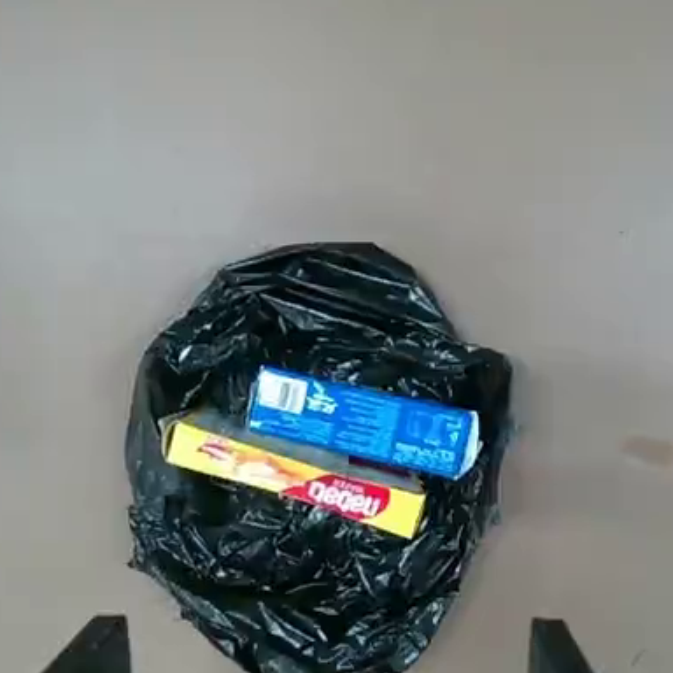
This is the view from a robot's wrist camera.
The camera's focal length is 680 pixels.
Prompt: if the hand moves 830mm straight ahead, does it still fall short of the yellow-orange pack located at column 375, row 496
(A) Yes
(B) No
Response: (B)

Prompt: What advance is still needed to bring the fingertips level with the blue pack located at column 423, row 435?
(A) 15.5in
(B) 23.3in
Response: (A)

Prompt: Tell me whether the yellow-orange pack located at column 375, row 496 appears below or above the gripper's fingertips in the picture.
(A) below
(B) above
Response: (B)

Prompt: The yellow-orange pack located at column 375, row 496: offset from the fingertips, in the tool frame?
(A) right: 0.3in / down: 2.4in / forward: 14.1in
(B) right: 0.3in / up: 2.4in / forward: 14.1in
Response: (A)

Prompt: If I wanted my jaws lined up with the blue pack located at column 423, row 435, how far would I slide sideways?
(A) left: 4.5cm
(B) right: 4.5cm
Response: (B)

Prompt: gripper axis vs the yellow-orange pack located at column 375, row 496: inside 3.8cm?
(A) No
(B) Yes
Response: (A)

